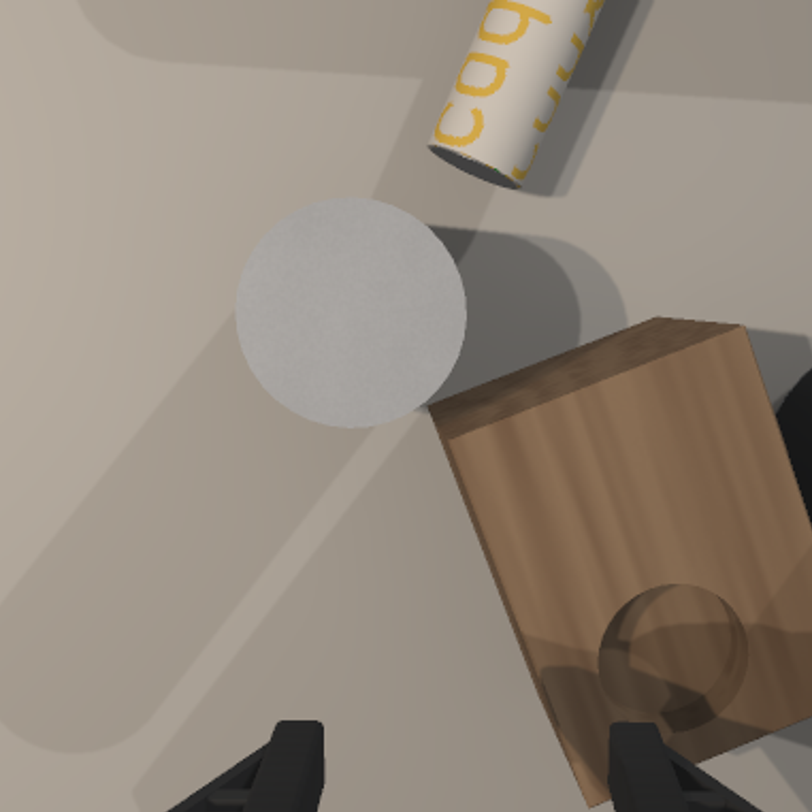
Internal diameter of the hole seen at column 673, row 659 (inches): 1.1
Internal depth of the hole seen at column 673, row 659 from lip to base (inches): 0.3
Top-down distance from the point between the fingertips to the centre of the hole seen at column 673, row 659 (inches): 1.7
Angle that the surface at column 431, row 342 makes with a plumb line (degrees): 90
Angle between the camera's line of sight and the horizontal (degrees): 83
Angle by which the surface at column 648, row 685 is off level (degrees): 0
